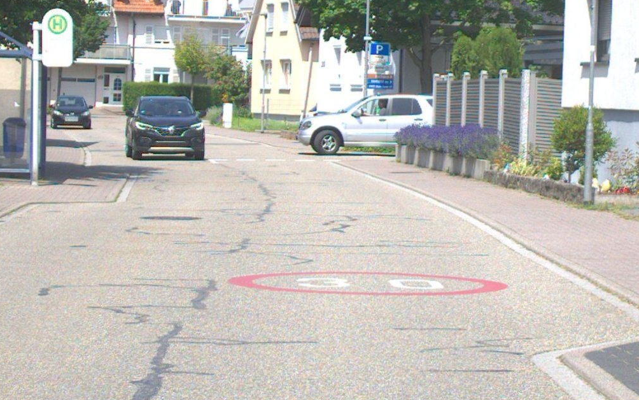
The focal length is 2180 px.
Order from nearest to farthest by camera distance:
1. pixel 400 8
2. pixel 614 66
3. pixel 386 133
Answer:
pixel 614 66
pixel 386 133
pixel 400 8

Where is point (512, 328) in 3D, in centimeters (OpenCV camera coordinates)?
(134, 89, 1525)

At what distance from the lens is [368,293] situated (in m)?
17.7

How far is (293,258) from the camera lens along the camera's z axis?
21308mm

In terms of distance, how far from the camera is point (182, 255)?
71.1 feet

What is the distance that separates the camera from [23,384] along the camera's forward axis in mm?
11887

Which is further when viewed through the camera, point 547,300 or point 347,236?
point 347,236

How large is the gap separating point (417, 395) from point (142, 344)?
2730 millimetres

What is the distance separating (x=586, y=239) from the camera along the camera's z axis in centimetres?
2454

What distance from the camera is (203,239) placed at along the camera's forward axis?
23.9m

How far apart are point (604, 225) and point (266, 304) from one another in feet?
35.8

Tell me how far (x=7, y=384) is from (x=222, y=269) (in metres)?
8.20

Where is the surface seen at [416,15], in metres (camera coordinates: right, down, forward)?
(3.05, -5.75, 68.37)

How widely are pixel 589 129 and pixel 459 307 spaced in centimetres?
1920

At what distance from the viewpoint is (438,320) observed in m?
15.6

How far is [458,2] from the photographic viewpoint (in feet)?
212

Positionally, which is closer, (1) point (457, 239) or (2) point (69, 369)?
(2) point (69, 369)

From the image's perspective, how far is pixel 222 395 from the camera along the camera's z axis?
11448 mm

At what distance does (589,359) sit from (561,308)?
12.5ft

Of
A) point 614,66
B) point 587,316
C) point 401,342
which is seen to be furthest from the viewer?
point 614,66

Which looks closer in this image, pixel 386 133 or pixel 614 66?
pixel 614 66

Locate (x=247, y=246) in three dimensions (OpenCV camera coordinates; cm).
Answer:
(-76, 48, 2304)

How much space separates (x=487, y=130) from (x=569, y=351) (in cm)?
2874
